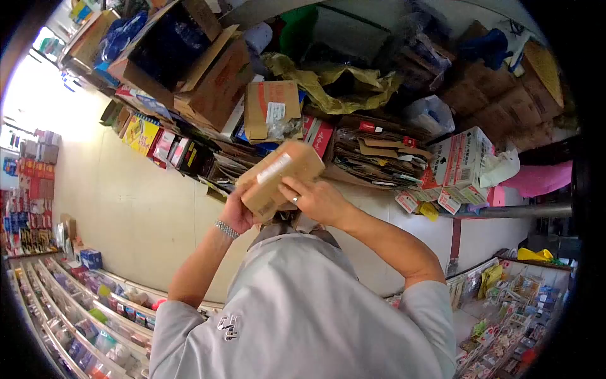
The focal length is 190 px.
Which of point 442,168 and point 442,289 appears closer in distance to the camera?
point 442,289

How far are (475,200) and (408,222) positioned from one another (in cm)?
88.4

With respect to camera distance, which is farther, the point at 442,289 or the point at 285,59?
the point at 285,59

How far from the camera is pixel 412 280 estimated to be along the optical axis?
1.002 ft

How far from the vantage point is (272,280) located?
1.032 ft

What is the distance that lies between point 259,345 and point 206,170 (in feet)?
3.952

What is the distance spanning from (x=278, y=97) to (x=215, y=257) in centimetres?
65.0

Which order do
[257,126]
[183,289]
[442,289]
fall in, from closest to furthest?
[442,289] < [183,289] < [257,126]

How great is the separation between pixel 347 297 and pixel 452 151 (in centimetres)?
105.7

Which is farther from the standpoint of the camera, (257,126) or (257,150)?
(257,150)

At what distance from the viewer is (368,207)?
1.401 m

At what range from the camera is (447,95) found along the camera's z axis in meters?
0.844

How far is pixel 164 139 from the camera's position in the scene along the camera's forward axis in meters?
1.101

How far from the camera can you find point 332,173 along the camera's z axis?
105.9 cm

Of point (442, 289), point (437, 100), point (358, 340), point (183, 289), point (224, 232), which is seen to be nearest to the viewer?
point (358, 340)

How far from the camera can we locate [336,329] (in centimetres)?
19.6

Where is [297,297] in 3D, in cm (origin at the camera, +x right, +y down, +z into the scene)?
(0.9, 16.6, 26.8)

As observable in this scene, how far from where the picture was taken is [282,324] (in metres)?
0.208

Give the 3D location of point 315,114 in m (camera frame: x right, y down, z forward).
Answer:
(0.137, -0.433, 1.043)

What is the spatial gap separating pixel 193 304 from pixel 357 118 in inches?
39.51

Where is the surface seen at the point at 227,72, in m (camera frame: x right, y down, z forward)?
(-0.240, -0.449, 0.610)

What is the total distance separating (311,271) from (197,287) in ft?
0.832

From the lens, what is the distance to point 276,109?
73.4cm
